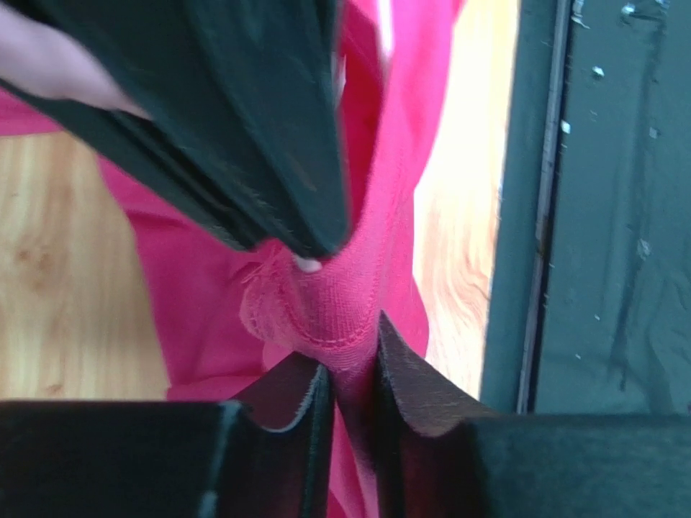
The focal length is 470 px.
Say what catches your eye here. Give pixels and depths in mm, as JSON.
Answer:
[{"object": "t-shirt", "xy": [328, 309], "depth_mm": 93}]

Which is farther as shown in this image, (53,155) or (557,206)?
(557,206)

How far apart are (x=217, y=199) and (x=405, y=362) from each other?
2.08 inches

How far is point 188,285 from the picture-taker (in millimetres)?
271

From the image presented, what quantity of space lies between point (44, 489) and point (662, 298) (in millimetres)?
367

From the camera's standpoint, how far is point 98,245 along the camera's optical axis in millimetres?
272

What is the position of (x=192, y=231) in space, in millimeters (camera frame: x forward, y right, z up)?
(272, -88, 16)

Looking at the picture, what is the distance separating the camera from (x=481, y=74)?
297 mm

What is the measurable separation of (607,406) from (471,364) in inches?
3.99

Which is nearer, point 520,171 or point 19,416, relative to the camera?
point 19,416

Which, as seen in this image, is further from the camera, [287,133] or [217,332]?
[217,332]

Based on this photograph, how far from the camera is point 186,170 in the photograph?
0.067m

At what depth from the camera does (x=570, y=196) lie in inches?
12.05

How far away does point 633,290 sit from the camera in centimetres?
30.9

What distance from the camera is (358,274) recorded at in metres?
0.094

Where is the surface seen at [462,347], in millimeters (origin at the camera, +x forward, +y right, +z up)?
(300, 76, -57)

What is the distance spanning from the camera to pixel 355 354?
0.330ft

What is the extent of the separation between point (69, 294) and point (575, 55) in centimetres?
34.9
